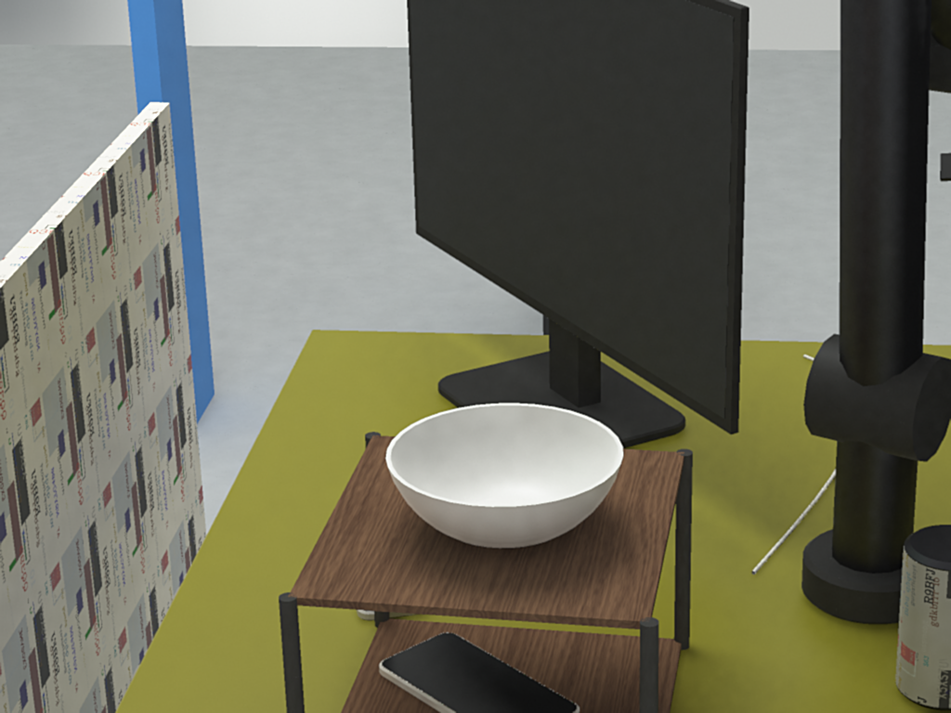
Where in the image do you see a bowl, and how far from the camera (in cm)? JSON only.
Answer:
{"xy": [504, 472], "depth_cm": 150.1}

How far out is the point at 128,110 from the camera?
5.525 m

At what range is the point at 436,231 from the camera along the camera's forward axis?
218.3cm

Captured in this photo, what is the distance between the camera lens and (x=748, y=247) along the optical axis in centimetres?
445.6

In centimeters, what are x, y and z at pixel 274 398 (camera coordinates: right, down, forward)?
(-36.3, 7.6, 379.6)

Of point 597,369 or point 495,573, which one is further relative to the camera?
point 597,369

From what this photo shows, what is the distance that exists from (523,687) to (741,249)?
403 mm

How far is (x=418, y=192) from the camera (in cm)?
220.1

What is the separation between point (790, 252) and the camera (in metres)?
4.423

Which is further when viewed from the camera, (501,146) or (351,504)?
(501,146)

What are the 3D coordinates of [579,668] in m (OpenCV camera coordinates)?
(0.078, 0.235, 1.581)

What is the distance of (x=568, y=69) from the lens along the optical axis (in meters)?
1.865

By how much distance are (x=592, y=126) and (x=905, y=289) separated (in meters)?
0.403

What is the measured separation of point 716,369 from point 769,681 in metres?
0.296

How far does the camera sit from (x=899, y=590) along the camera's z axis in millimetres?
1626

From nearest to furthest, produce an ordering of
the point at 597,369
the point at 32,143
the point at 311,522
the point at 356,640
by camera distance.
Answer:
1. the point at 356,640
2. the point at 311,522
3. the point at 597,369
4. the point at 32,143

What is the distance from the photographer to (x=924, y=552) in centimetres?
149.3

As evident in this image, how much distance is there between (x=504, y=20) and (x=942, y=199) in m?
2.939
